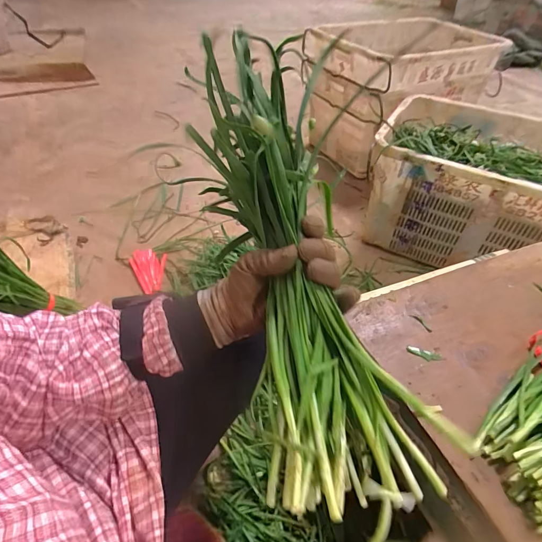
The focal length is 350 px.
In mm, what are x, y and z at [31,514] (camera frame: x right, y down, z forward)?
(-141, 143, 207)

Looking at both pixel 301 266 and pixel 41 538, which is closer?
pixel 41 538

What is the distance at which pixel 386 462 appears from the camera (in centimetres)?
24.8

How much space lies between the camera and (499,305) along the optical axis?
1.670 feet

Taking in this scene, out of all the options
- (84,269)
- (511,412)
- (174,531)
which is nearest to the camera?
(511,412)

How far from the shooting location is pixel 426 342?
46.3 centimetres

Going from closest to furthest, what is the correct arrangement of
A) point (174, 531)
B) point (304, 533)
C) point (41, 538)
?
point (41, 538) < point (174, 531) < point (304, 533)

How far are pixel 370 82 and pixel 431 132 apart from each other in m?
0.352

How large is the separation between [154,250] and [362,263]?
0.644 meters

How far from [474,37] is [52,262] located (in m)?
1.898

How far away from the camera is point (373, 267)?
1.075 metres

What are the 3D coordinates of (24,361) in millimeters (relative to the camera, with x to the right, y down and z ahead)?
(-205, 76, 295)

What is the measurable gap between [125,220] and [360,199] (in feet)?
2.837

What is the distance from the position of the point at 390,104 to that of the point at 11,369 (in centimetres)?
125.6

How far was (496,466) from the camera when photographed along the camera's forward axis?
1.139 ft

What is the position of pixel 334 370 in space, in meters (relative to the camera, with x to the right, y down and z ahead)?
(0.049, 0.076, 0.270)

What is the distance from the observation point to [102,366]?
31.5 cm

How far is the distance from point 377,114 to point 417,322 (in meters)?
0.979

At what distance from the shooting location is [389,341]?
46.6cm

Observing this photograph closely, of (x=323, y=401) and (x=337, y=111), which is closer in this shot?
(x=323, y=401)

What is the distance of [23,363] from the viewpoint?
0.294 meters

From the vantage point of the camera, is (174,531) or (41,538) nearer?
(41,538)

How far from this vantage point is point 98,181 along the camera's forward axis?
128.4 centimetres
